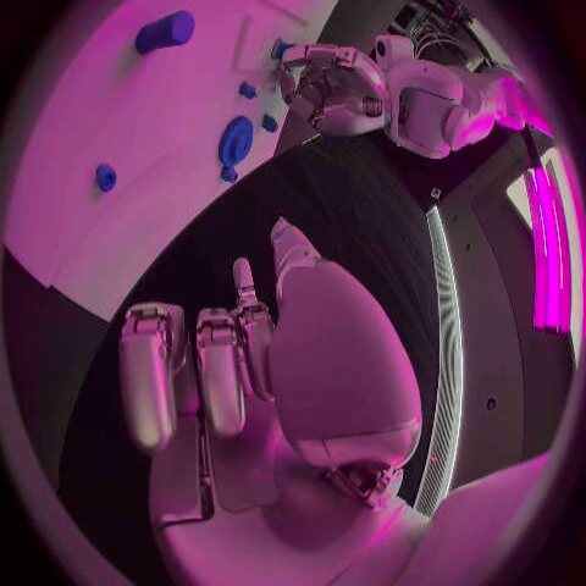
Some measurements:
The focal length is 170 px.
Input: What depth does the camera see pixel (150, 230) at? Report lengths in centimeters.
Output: 14.4 centimeters
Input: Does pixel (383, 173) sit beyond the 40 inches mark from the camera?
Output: yes
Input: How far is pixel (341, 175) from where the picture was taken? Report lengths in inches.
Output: 42.0 inches
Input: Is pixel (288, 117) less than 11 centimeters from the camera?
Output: no
